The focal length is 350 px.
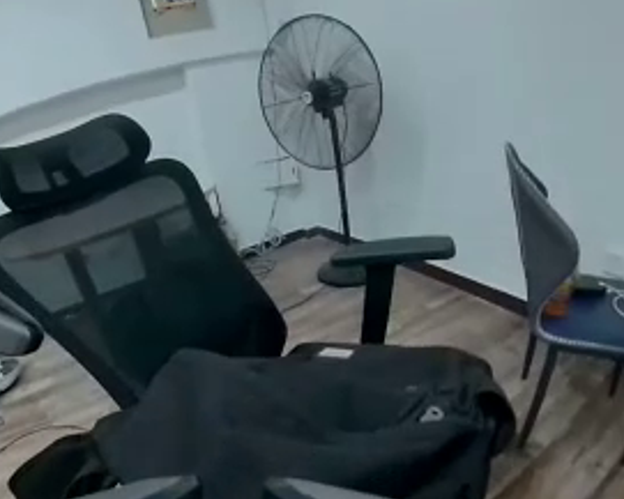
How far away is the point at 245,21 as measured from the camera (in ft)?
7.529

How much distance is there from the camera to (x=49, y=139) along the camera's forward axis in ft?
2.038

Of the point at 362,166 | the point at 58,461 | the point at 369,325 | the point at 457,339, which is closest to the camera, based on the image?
the point at 58,461

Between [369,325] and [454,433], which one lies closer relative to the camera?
[454,433]

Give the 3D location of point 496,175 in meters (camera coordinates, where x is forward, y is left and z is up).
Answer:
(1.550, -0.831, 0.344)

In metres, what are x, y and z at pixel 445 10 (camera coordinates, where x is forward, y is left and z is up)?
(1.436, -0.617, 1.065)

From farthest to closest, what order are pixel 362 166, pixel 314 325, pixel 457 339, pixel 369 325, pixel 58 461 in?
pixel 362 166 → pixel 314 325 → pixel 457 339 → pixel 369 325 → pixel 58 461

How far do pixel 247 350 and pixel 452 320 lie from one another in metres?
1.207

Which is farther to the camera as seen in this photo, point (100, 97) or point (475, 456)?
point (100, 97)

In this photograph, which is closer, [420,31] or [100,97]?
[420,31]

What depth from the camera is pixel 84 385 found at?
1.380 metres

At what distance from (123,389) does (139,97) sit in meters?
2.197

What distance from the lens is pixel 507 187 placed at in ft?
4.987

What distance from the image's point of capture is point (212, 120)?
2368 millimetres

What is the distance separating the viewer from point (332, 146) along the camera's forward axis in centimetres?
194.2

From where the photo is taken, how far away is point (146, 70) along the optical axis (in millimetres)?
2036

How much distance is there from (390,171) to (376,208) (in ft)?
0.882

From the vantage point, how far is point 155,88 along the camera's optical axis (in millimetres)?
2128

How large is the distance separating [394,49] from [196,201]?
1.491 metres

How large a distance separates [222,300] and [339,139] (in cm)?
142.6

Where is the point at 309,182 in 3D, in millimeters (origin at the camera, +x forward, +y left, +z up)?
(2727, 11, 516)

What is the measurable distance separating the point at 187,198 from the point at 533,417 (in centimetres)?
112.7

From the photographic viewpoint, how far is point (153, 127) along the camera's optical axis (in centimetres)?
218.6
